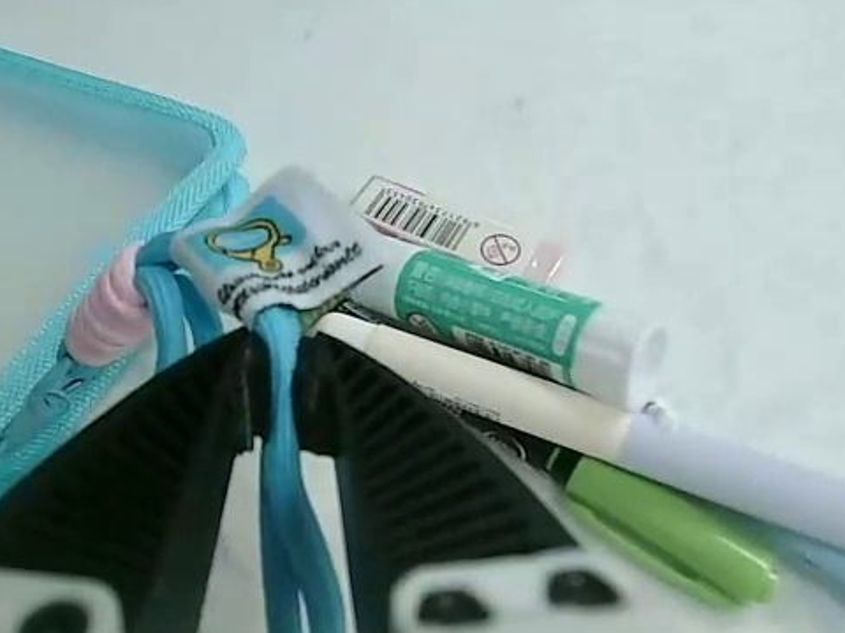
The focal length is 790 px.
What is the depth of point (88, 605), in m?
0.08
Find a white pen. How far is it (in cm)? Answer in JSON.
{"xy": [821, 505], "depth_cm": 16.2}
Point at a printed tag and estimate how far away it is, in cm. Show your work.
Pixel: (293, 248)
Edge pixels: (208, 296), (349, 210)
Apparent size = sqrt((349 - 208)**2 + (296 - 210)**2) = 165 px
True size ~ 3.1 cm
Depth = focal length * true size / apparent size = 790 * 3.1 / 165 = 14.8 cm
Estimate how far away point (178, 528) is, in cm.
9.4
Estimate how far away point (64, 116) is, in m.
0.31
